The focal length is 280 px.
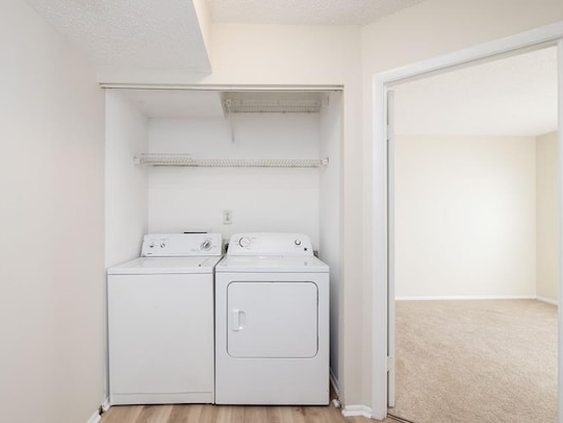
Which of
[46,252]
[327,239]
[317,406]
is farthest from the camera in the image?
[327,239]

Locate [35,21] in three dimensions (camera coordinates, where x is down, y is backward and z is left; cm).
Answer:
(-83, -114, 107)

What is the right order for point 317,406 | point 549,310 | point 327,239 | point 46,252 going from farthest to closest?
point 549,310 > point 327,239 > point 317,406 > point 46,252

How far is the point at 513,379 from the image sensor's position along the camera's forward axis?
2244 mm

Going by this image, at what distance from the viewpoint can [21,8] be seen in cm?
106

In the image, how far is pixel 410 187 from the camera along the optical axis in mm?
4231

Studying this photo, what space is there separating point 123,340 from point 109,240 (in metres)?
0.64

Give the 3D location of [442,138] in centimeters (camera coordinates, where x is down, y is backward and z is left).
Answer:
(-108, -430, -237)

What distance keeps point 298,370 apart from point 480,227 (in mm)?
3884

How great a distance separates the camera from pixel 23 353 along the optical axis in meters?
1.06

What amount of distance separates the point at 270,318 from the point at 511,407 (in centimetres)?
170

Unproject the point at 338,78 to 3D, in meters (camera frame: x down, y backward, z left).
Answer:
(-0.82, -1.75, -0.35)

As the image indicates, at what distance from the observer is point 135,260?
1.96 meters

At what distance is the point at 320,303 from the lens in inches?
69.7

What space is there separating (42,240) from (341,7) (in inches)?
76.8

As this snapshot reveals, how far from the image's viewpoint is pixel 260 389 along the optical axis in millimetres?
1731

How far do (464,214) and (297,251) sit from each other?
3.27 meters

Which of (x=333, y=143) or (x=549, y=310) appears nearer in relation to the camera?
(x=333, y=143)

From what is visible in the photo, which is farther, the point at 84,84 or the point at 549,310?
the point at 549,310

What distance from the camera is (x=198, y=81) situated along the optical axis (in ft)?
5.54

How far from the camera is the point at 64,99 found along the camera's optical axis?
52.2 inches

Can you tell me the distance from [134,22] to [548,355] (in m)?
4.01

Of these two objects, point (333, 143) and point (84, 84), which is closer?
point (84, 84)
